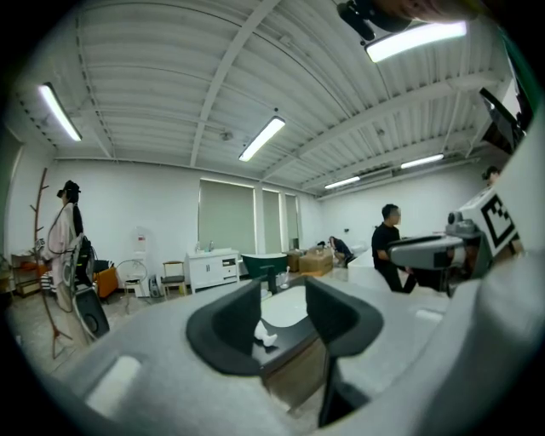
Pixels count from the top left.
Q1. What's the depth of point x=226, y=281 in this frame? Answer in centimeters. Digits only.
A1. 229.8

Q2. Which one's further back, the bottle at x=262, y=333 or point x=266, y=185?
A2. point x=266, y=185

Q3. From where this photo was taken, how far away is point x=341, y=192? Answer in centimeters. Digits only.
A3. 452.9

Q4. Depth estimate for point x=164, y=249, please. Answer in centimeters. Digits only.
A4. 202.5

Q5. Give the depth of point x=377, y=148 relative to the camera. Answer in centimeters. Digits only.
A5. 237.2

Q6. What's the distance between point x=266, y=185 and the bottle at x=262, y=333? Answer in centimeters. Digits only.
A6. 382.7

